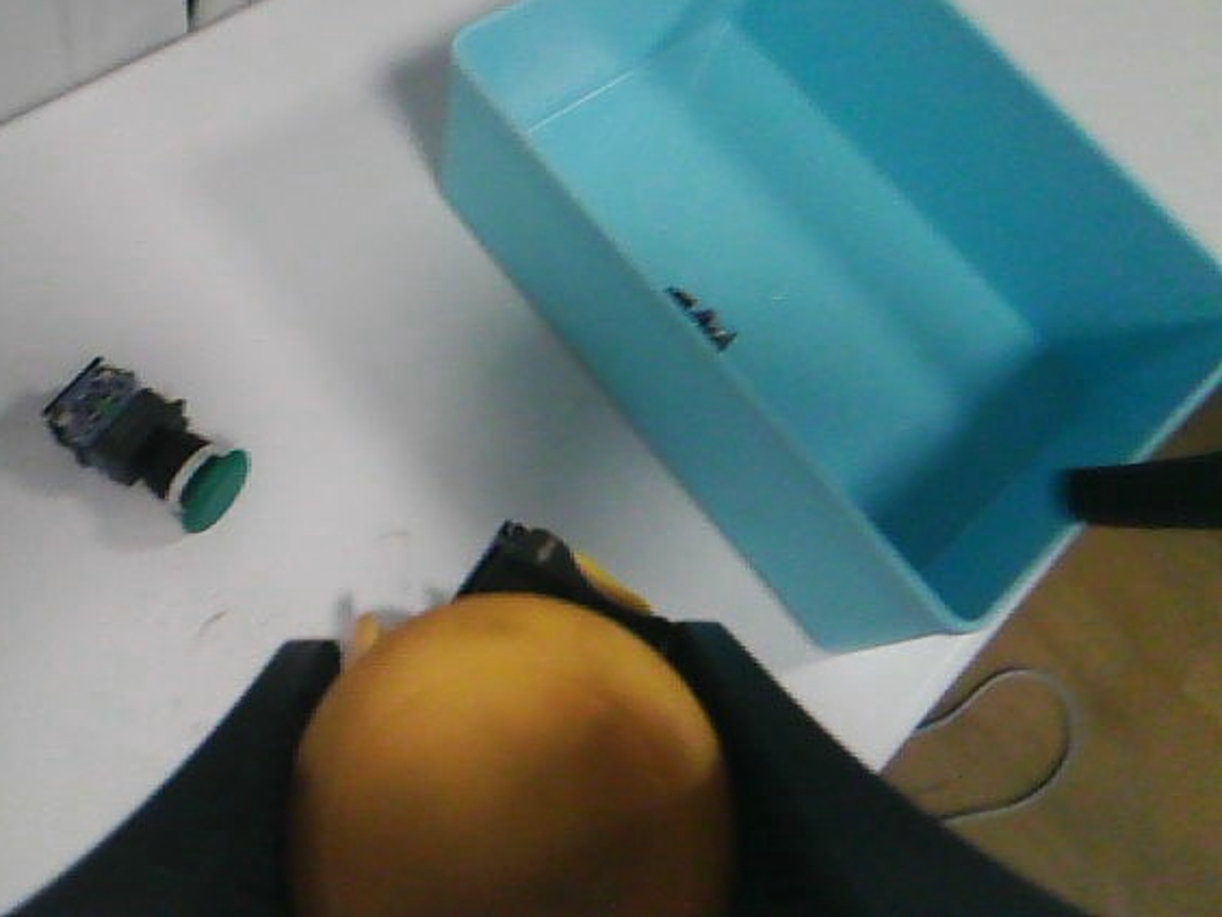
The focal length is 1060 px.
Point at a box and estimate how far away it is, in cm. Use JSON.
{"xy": [748, 124], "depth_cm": 59.5}
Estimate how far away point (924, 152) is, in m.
0.583
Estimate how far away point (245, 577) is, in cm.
44.9
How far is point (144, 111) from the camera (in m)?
0.519
